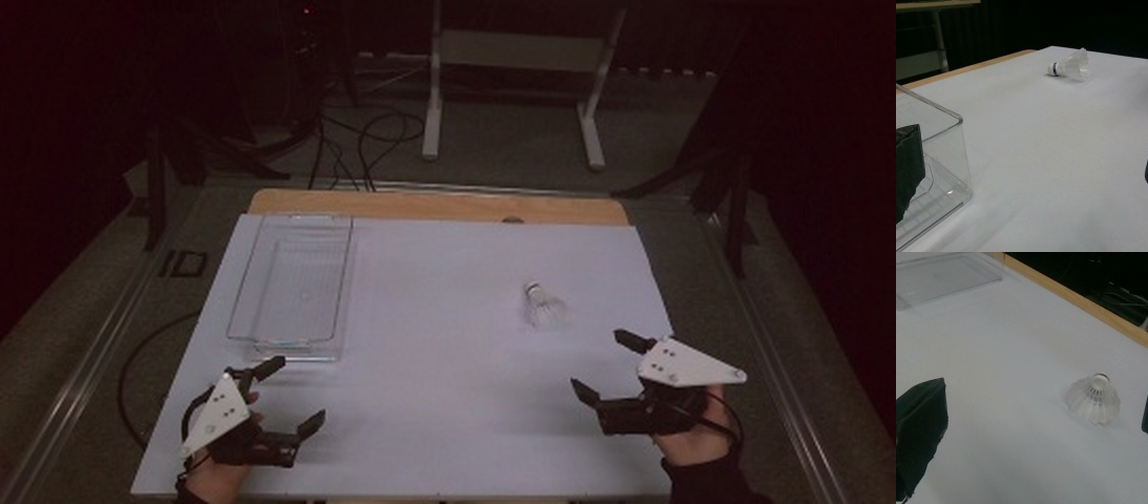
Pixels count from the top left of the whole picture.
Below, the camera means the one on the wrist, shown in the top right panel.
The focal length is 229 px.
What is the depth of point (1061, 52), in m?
0.66
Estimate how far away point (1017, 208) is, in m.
0.19
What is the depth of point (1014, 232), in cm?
17.4
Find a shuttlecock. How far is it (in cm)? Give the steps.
Location: (1069, 65)
Endpoints: (1048, 64), (1087, 64)
Span in the image = 1087 - 1048 = 39 px
Actual span ~ 8.0 cm
Distance = focal length * actual span / span in the image = 229 * 8.0 / 39 = 47.0 cm
